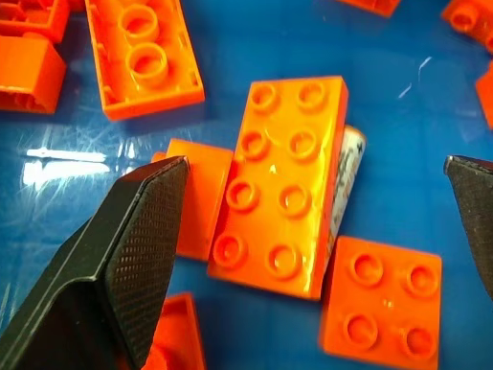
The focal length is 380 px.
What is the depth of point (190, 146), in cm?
11.0
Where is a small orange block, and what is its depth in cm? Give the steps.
Pixel: (381, 306)
Endpoints: (326, 293), (439, 315)
Span in pixels = √((439 - 326)² + (315 - 293)²) = 115 px
True span ≈ 3.0 cm
Depth = focal length · true span / span in pixels = 380 · 3.0 / 115 = 9.9 cm
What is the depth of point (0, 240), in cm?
10.8
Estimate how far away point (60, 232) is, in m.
0.110
